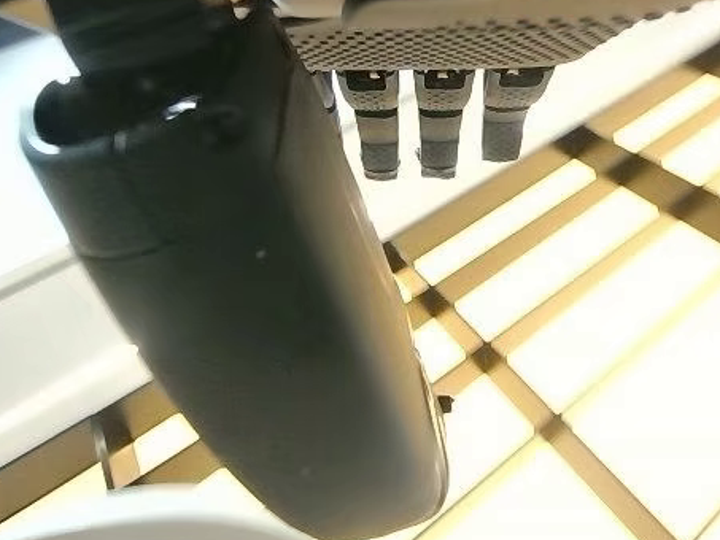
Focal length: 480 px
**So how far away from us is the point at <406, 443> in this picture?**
About 0.093 m.

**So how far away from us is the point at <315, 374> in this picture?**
About 0.071 m.

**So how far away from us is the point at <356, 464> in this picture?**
About 0.089 m.

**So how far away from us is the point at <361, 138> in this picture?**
About 0.162 m.

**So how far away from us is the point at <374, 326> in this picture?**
About 0.074 m.

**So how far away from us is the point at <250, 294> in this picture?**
About 0.057 m.

